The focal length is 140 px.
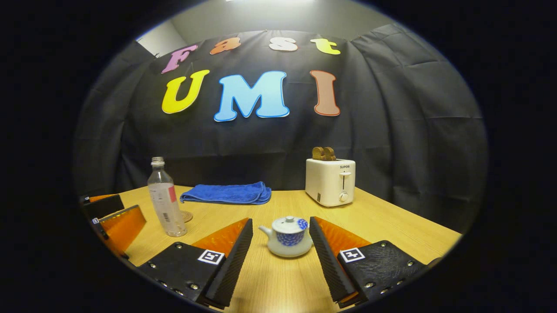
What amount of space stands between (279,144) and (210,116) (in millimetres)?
365

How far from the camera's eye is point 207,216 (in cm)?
34.1

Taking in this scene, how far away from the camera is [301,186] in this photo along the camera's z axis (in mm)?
627

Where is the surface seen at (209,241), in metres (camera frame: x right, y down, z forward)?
(-0.057, 0.075, 0.084)

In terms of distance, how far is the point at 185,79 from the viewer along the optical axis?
0.550m

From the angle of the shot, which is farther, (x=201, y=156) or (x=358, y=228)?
(x=201, y=156)

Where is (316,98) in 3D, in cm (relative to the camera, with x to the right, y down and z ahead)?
(18.5, -34.6, 61.0)

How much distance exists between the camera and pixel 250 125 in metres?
0.592

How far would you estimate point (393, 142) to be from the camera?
499mm

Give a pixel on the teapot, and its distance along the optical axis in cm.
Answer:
(287, 237), 18.1 cm

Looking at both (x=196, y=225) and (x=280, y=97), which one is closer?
(x=196, y=225)

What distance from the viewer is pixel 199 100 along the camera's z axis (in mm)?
565

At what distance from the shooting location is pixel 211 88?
57.0 cm

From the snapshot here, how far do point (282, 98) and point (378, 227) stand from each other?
66.2 cm

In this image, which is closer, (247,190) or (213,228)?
(213,228)

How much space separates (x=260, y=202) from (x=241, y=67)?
0.770m

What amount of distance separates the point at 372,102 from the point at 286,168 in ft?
2.016

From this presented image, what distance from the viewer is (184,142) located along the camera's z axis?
0.577m
